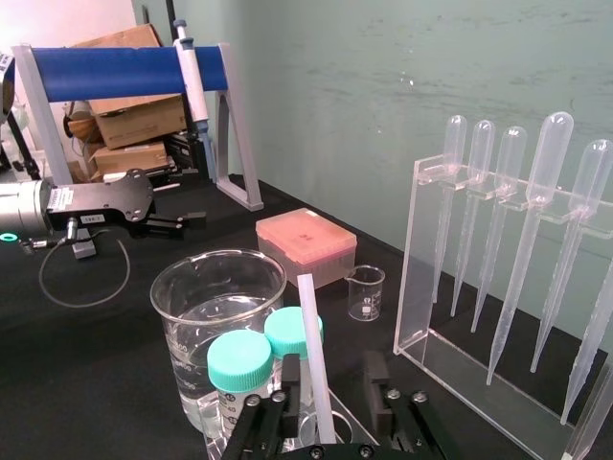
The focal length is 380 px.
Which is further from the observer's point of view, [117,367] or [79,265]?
[79,265]

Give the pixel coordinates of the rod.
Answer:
(314, 363)

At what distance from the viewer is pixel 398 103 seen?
807 mm

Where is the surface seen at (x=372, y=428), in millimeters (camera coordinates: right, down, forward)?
(48, 151, 293)

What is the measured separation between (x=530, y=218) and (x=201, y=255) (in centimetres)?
23.6

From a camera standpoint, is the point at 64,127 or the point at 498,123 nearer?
the point at 498,123

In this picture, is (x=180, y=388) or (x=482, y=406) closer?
(x=180, y=388)

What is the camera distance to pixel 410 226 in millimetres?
302

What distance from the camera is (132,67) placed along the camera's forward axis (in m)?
0.55

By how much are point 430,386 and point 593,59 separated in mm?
501

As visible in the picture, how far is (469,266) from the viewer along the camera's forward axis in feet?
2.31

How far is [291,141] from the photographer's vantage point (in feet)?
3.95

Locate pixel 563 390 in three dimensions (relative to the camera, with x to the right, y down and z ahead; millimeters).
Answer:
(217, 132, 320)

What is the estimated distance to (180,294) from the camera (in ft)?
0.95

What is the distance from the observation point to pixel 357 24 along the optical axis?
2.747ft

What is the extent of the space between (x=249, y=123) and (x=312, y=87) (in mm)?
441

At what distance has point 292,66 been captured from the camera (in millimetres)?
1083

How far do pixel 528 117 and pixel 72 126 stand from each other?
6.690 feet
